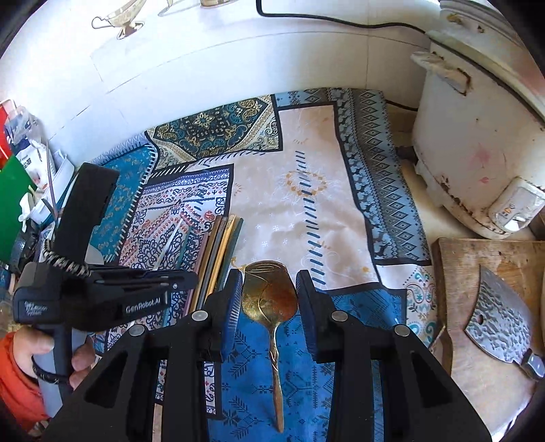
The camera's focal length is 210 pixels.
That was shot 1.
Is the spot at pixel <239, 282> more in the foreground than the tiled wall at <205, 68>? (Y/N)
Y
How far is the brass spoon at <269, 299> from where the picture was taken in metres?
0.112m
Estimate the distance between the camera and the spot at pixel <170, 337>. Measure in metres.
0.067m
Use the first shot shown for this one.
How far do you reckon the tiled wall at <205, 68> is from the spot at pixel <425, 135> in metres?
0.326m
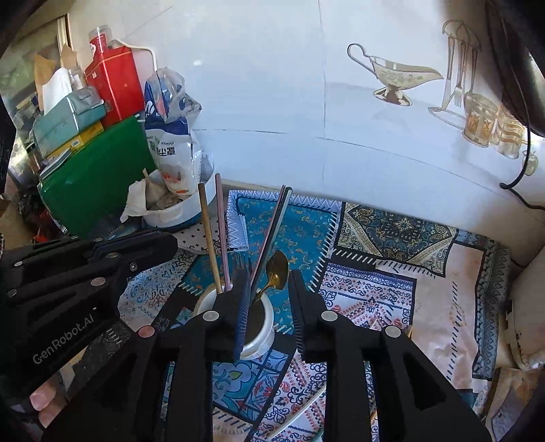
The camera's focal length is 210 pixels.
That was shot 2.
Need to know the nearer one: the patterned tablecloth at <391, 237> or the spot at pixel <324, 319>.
the spot at pixel <324, 319>
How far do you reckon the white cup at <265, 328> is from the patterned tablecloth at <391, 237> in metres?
0.295m
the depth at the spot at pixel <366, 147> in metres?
0.280m
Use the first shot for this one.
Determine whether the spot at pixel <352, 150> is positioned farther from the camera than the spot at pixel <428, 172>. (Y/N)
Y
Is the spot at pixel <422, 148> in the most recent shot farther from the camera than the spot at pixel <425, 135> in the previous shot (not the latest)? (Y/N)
Y
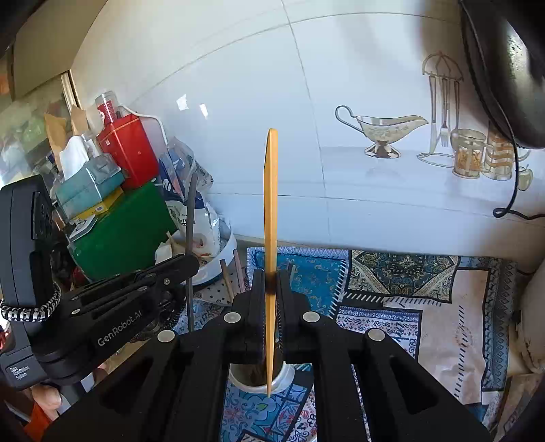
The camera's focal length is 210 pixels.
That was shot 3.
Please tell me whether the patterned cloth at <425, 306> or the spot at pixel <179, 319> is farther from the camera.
the spot at pixel <179, 319>
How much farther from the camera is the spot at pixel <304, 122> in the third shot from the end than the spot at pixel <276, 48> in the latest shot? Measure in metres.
0.086m
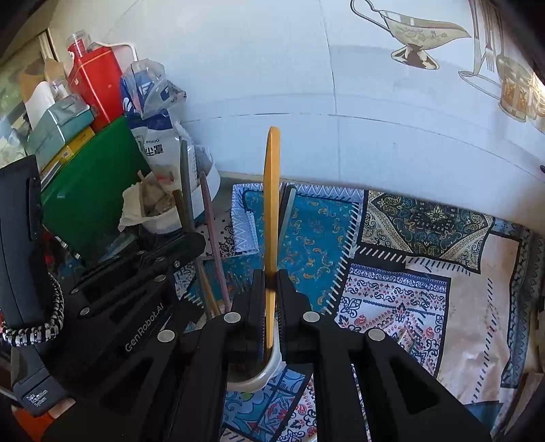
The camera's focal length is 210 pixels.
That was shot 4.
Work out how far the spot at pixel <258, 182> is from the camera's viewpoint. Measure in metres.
0.385m
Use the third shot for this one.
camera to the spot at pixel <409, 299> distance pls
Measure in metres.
0.318m
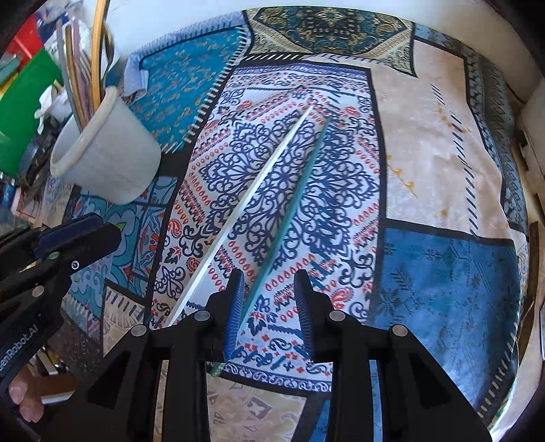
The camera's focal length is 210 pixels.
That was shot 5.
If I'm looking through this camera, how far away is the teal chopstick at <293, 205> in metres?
0.150m
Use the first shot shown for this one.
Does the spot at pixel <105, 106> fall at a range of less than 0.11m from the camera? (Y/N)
N
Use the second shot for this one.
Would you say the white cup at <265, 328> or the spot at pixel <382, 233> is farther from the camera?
the spot at pixel <382, 233>
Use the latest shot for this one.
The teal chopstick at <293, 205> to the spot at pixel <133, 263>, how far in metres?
0.149m
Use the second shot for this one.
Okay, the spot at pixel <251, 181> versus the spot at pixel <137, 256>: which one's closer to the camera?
the spot at pixel <137, 256>
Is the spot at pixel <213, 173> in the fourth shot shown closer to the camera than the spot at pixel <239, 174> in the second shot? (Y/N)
Y
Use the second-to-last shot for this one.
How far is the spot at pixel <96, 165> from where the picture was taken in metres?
0.309m
